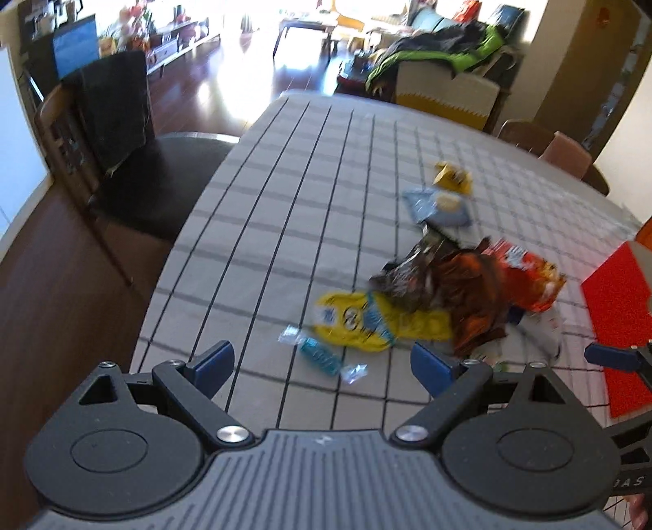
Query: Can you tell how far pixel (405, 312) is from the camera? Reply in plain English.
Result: Its depth is about 0.253m.
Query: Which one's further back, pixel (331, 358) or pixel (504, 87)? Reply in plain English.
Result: Pixel (504, 87), it's more distant.
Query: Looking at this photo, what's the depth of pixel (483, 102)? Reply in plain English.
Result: 1.558m.
